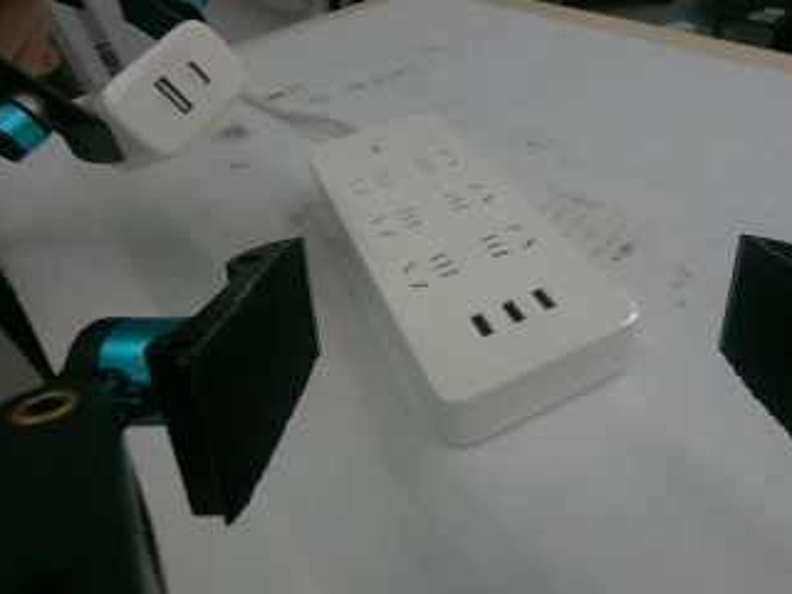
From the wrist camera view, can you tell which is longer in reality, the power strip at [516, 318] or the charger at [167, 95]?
The power strip.
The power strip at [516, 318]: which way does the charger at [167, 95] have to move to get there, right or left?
Right.
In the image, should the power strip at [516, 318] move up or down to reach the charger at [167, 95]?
Up.
